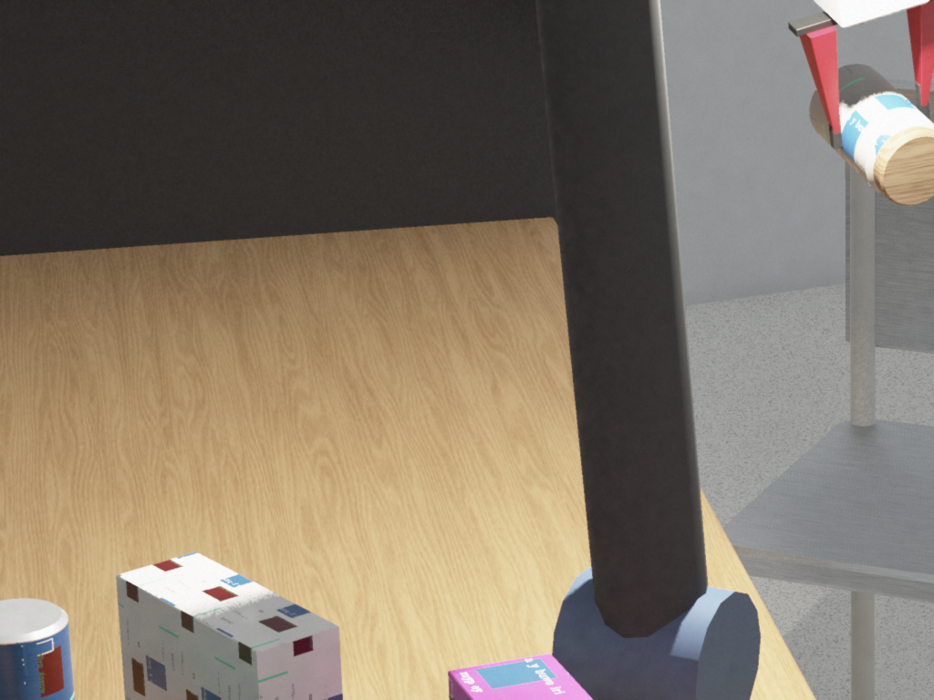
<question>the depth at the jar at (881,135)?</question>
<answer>About 8 ft.</answer>
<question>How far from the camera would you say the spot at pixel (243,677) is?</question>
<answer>About 7 ft.</answer>
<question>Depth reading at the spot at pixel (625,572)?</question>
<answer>About 7 ft.</answer>
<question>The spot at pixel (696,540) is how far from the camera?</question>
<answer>About 7 ft.</answer>
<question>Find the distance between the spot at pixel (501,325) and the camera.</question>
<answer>About 11 ft.</answer>
